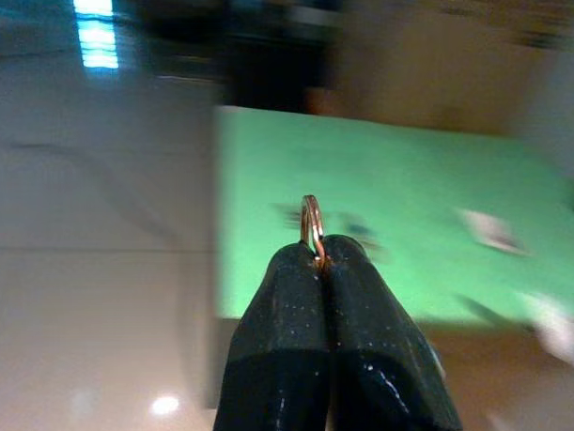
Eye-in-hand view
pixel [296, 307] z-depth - 65 mm
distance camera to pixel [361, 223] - 478 mm
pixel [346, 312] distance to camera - 65 mm
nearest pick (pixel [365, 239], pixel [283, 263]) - pixel [283, 263]
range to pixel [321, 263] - 81 mm
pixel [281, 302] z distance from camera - 66 mm
